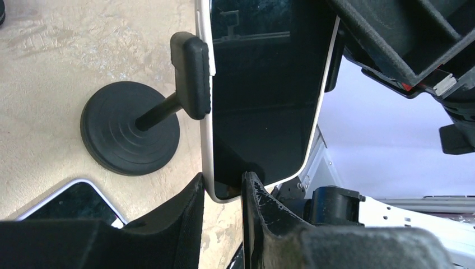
Q1. How far do I shift left or right to line up with the phone located at (78, 202)?
A1. Left: 6 inches.

Q2. How far forward of the tool tip is the phone located at (78, 202), along the tool axis?
A2. About 1 inch.

